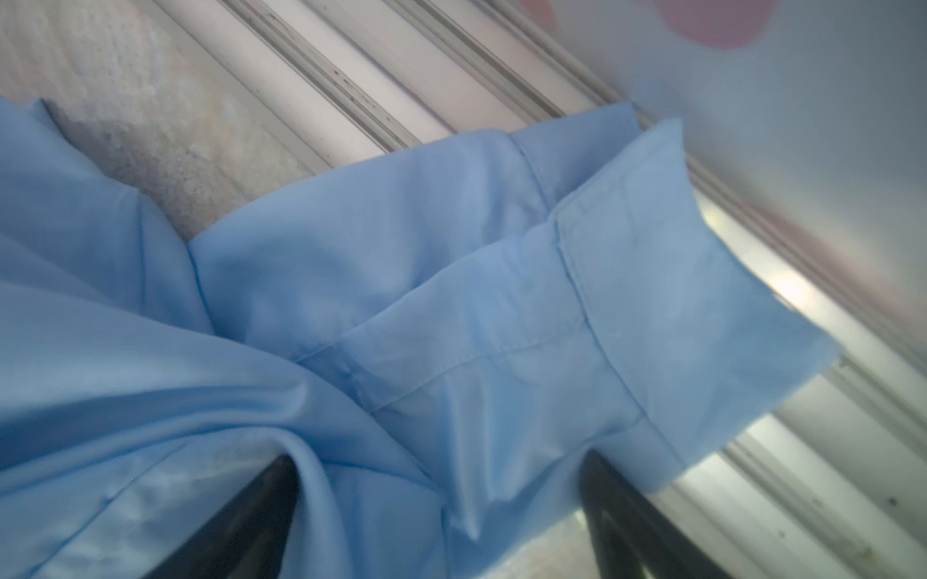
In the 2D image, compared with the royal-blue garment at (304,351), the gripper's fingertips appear lower.
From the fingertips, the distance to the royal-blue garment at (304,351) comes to 0.05 metres.
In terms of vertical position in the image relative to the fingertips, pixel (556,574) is further down.
